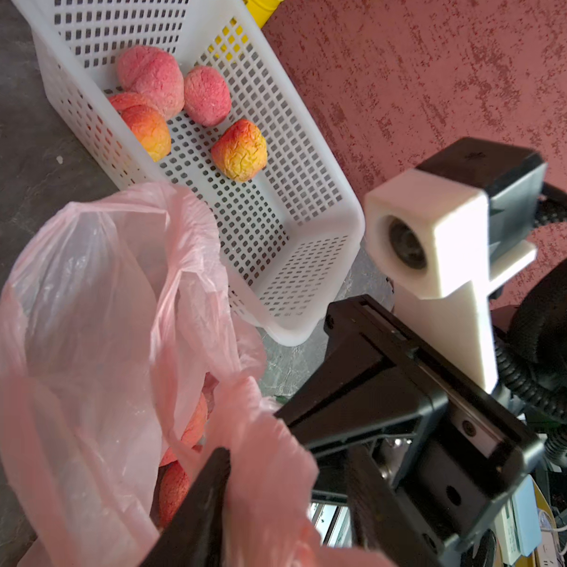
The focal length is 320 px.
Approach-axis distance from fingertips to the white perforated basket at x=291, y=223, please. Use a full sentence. The axial distance from the jaws to the white perforated basket at x=291, y=223 is 41.1 centimeters.
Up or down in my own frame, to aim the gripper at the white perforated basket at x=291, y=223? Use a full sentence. To aim directly at the white perforated basket at x=291, y=223, the end effector must shift, in its own frame, down.
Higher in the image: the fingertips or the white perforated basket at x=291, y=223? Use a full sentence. In the image, the white perforated basket at x=291, y=223 appears higher than the fingertips.
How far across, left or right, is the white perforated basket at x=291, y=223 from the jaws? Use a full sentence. The side offset from the fingertips to the white perforated basket at x=291, y=223 works out to 0.3 centimeters to the right.
